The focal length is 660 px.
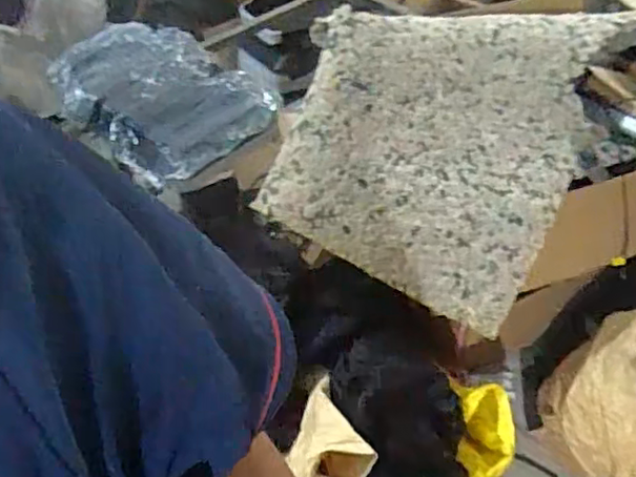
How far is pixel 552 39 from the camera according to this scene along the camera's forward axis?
1.425 m

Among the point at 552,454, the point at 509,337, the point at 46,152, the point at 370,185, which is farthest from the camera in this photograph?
the point at 509,337

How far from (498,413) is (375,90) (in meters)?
0.714

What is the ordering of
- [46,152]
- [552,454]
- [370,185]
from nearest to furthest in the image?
[46,152]
[370,185]
[552,454]

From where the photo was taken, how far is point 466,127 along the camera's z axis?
139.8cm

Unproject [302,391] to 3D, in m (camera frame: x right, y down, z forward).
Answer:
(-0.031, 0.313, 1.376)

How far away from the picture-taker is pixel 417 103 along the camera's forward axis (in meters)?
1.383

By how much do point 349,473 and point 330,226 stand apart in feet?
1.505

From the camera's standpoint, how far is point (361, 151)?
1341mm

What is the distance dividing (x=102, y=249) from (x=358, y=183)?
45.01 inches

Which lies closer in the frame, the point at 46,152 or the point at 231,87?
the point at 46,152

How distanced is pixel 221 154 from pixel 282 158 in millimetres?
173

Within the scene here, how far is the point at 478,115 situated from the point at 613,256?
18.70 inches

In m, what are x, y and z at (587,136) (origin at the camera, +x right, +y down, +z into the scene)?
(0.580, -0.222, 1.409)

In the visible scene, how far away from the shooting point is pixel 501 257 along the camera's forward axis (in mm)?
1362

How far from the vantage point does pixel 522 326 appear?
1623 millimetres

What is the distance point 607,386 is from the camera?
1335 mm

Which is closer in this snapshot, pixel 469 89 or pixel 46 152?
pixel 46 152

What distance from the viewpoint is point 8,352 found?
171mm

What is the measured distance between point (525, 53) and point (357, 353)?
0.736 metres

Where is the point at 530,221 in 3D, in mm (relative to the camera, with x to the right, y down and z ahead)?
(431, -37, 1333)

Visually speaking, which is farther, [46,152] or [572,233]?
[572,233]

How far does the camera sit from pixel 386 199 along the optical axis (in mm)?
1328
